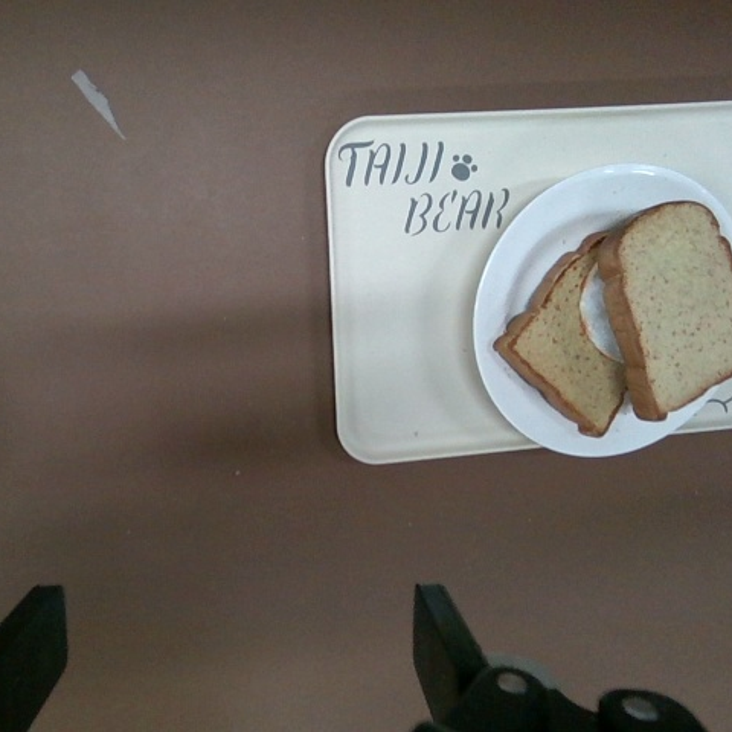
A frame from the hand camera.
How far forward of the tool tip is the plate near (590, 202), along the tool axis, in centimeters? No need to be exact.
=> I'd say 29 centimeters.
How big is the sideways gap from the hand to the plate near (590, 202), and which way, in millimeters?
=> 241 millimeters to the right.
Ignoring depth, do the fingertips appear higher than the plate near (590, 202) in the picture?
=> No.
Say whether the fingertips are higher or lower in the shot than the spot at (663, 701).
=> In the shot, the fingertips appear higher than the spot at (663, 701).
